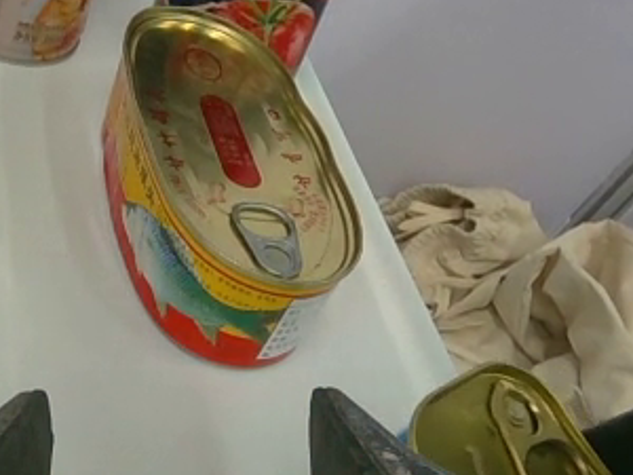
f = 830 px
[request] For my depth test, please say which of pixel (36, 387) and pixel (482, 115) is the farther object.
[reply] pixel (482, 115)
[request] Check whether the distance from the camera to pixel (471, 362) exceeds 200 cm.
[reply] no
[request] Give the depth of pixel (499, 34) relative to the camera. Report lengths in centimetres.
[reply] 74.7 cm
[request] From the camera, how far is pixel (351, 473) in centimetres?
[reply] 10.9 cm
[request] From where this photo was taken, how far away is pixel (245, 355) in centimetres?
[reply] 25.7 cm
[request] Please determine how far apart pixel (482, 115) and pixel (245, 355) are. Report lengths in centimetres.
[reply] 60.6 cm
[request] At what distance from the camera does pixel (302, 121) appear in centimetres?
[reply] 31.0 cm
